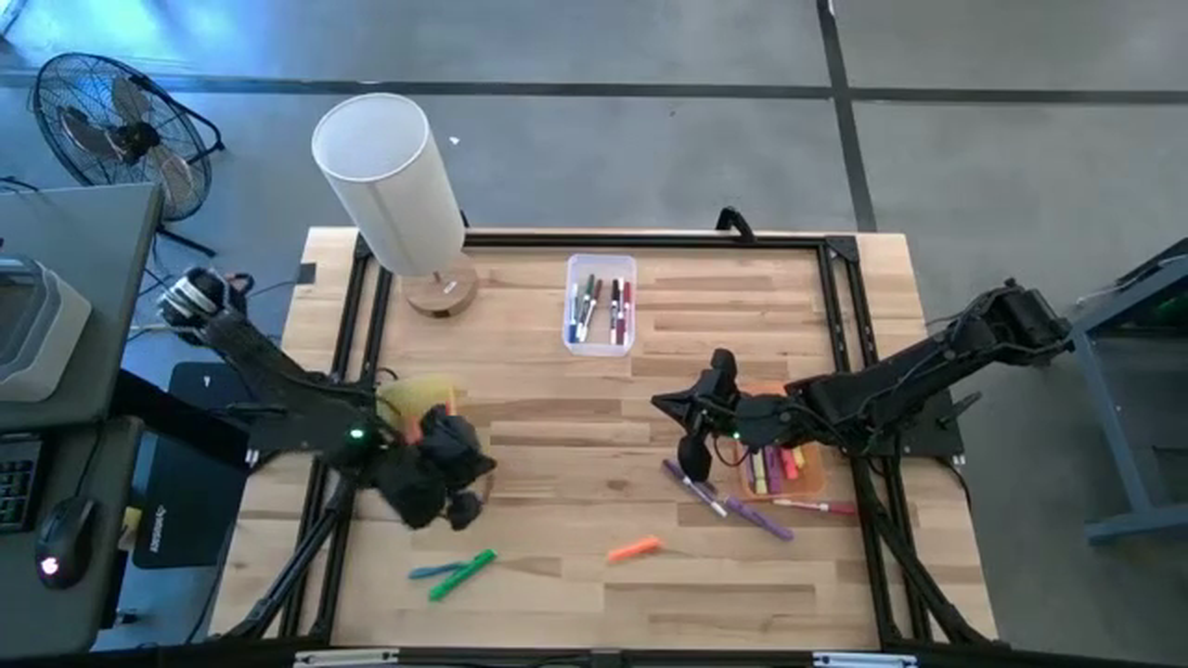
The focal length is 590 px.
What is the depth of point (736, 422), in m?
0.777
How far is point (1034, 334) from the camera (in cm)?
68.1
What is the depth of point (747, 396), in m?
0.799
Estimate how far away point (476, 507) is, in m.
0.779
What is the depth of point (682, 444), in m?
0.780
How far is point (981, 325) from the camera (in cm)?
67.3
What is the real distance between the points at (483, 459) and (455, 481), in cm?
6.6
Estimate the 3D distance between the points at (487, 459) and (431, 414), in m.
0.106
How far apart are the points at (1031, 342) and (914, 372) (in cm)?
13.3
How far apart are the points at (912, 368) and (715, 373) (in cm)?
23.1
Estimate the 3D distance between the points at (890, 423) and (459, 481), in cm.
64.2
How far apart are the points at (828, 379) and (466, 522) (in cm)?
50.5
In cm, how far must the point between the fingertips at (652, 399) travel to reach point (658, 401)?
1.5
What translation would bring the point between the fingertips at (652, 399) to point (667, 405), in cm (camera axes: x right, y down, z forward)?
1.9, 0.5, -2.5
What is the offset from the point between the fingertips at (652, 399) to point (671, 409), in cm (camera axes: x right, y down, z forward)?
2.3, 1.0, -3.3
